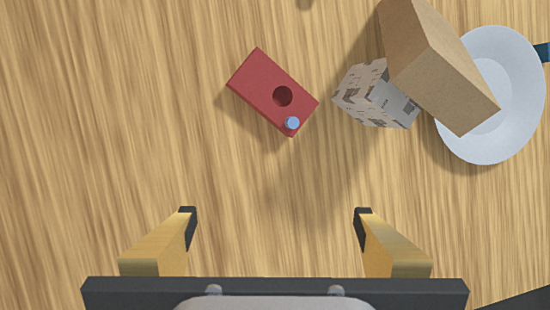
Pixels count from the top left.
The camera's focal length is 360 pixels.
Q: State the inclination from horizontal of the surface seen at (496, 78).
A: around 0 degrees
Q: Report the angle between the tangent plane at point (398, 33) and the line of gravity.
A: around 0 degrees
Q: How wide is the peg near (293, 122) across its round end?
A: around 0.014 m
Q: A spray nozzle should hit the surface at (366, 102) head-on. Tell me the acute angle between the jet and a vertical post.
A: around 89 degrees
